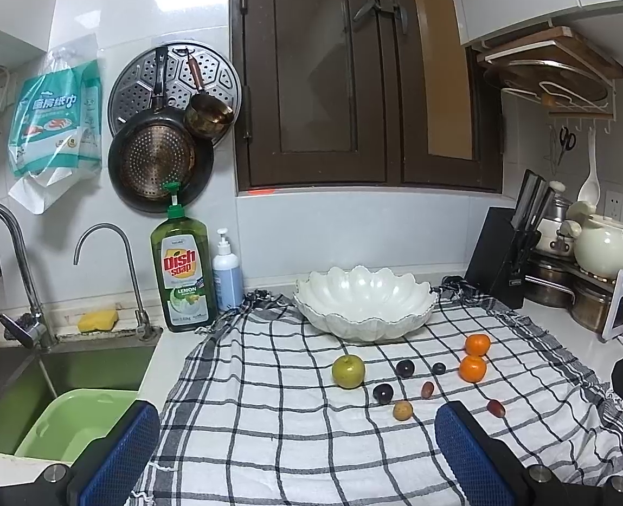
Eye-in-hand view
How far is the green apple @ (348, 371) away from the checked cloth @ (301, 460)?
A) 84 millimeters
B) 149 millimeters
B)
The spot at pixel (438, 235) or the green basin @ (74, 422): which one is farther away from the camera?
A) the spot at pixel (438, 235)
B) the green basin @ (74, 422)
A)
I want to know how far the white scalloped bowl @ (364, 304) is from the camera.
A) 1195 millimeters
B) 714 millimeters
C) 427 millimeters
B)
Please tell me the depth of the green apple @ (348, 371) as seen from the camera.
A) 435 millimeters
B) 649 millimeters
A)
